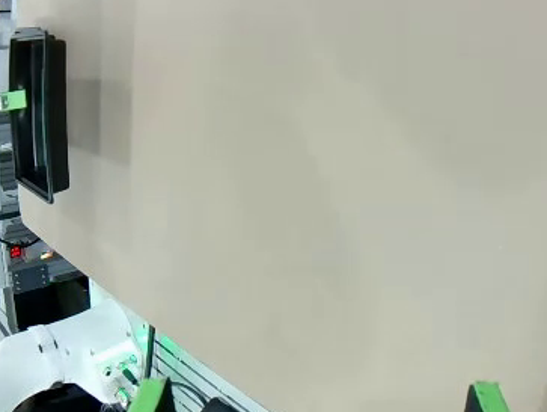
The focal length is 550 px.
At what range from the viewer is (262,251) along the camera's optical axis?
44.4cm

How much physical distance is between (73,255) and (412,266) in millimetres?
581

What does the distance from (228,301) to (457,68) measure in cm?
29.7

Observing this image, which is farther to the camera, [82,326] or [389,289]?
[82,326]

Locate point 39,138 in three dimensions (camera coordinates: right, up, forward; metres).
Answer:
(-0.297, 0.089, 0.640)

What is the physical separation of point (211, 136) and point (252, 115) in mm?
58

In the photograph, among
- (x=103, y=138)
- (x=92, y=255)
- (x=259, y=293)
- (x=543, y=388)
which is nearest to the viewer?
(x=543, y=388)

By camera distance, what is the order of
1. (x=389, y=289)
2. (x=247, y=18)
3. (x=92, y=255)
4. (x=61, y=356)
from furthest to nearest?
(x=61, y=356) > (x=92, y=255) > (x=247, y=18) > (x=389, y=289)

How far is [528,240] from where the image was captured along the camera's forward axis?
27.6cm

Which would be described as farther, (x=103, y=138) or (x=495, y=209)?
(x=103, y=138)

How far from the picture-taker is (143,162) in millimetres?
568

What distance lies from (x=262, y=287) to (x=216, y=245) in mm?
68

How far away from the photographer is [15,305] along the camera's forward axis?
234.7 centimetres

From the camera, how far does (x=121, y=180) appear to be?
2.015ft

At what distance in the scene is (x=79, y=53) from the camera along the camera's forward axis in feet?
2.17

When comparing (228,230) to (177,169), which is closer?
(228,230)

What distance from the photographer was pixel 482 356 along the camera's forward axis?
0.30 meters

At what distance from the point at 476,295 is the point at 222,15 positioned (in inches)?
11.94

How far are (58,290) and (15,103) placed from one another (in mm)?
2165

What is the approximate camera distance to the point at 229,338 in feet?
1.64

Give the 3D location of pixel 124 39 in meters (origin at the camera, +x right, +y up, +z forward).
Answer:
(-0.167, 0.185, 0.567)

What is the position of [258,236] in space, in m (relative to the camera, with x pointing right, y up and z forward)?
(-0.013, -0.025, 0.445)

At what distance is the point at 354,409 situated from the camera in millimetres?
392
